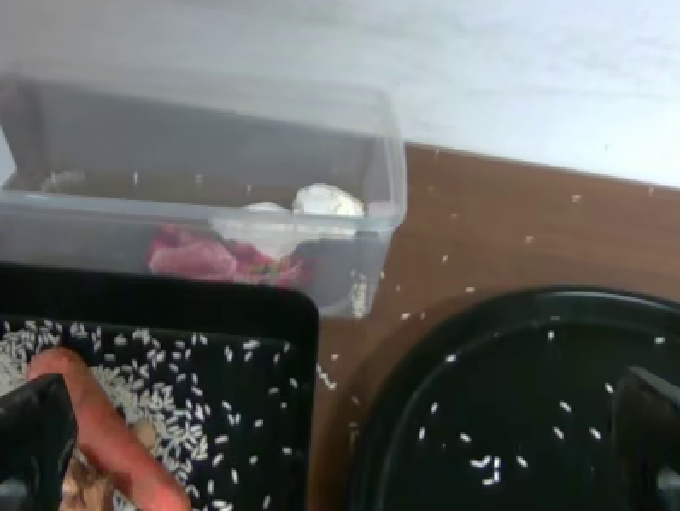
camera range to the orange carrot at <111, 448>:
275 millimetres
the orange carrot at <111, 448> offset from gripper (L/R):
116 millimetres left
